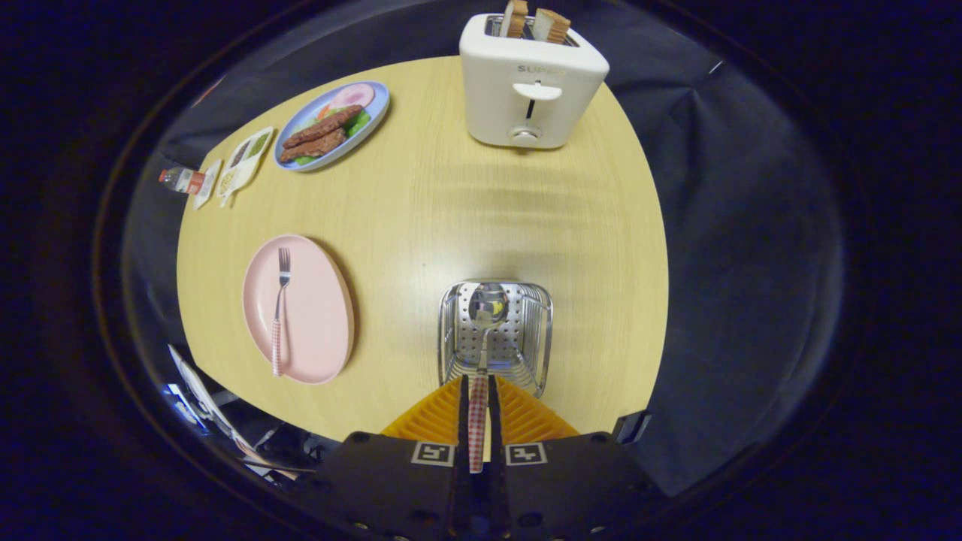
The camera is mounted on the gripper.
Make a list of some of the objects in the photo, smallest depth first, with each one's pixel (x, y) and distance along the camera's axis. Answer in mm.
- pink plate: [316, 311], 243 mm
- metal wire basket: [518, 349], 244 mm

